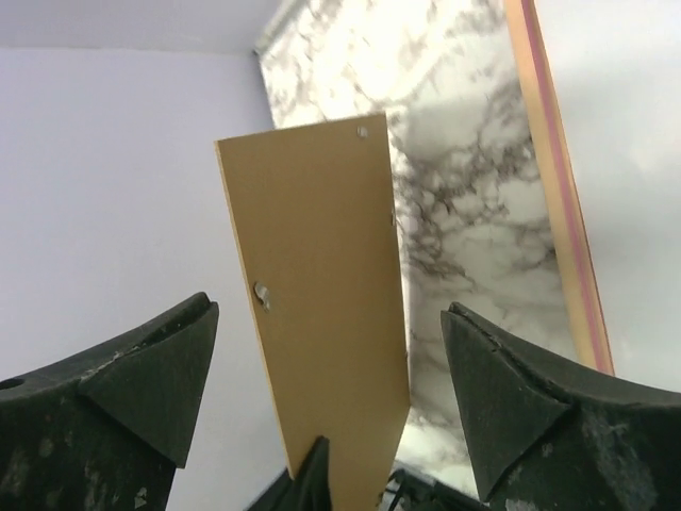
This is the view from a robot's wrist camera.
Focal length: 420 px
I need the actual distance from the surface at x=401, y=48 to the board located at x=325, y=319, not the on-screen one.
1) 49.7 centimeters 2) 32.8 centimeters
2) 32.8 centimeters
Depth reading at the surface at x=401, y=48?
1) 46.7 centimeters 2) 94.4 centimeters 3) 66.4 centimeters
1) 46.7 centimeters
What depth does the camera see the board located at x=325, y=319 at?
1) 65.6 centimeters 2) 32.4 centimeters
2) 32.4 centimeters
